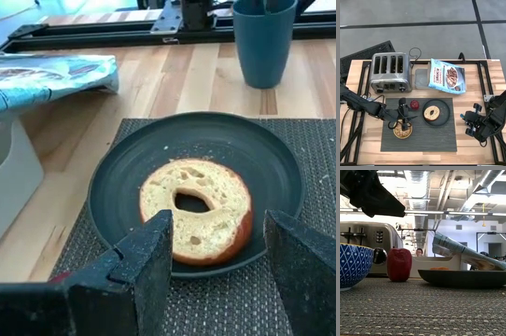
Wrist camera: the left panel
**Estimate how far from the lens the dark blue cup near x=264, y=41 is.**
369 millimeters.

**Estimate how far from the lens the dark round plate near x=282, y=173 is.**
292 millimeters.

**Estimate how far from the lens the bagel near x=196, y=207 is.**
279 millimeters.

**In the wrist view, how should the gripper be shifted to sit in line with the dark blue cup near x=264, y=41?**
78 millimeters right and 79 millimeters up.

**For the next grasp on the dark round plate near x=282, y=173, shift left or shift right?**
Right.

